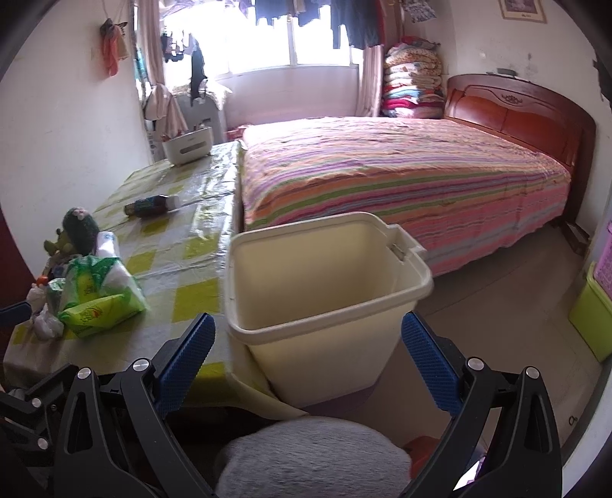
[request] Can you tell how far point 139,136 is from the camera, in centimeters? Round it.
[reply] 121 cm
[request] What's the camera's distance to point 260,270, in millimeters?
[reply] 324 mm
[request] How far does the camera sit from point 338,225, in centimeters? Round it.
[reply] 33 cm
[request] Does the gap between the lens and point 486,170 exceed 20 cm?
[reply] yes
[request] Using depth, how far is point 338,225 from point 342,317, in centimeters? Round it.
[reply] 17 cm
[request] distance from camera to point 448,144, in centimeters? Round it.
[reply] 79 cm
